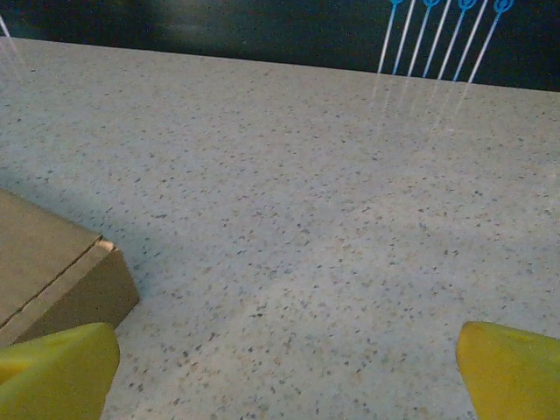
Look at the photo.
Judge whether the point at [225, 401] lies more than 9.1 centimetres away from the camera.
yes
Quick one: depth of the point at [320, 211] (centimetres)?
25.1 centimetres
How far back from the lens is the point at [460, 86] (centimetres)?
41.1 centimetres
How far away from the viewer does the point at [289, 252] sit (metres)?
0.223 metres
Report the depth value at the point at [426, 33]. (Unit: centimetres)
39.4 centimetres
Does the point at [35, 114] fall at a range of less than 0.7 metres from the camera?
yes
